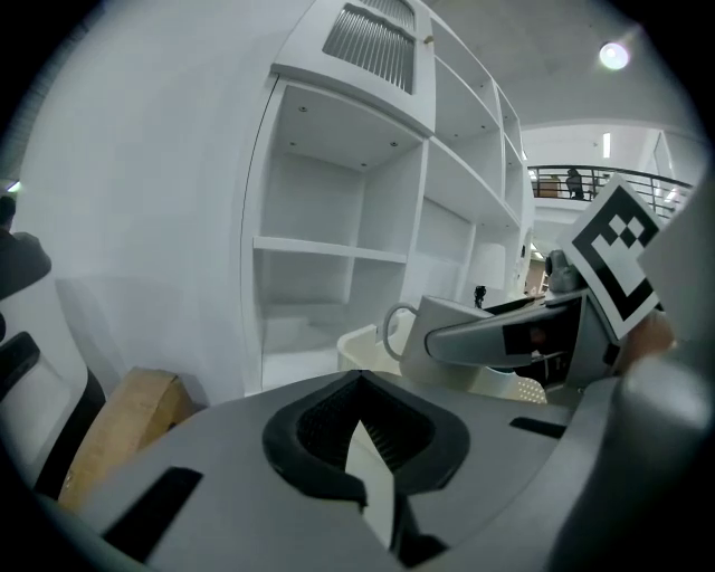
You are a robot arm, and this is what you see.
The white cup near (415, 348) is how far from the camera, in cm? Leave out the unit. -> 15.3
From the camera's viewpoint, is the point at (276, 379) closer in than the point at (497, 225)? -> Yes
What is the depth value of the point at (355, 199), in cm? Leave out the unit. -> 46.0
Pick the farther one: the point at (218, 350) or the point at (402, 151). -> point at (218, 350)
At what distance from the camera does the point at (439, 275) appear, in cm? Leave out the unit. -> 74.9
Give me the range from the camera to the point at (478, 303). Give it in cm. Leave out the unit. -> 64.0
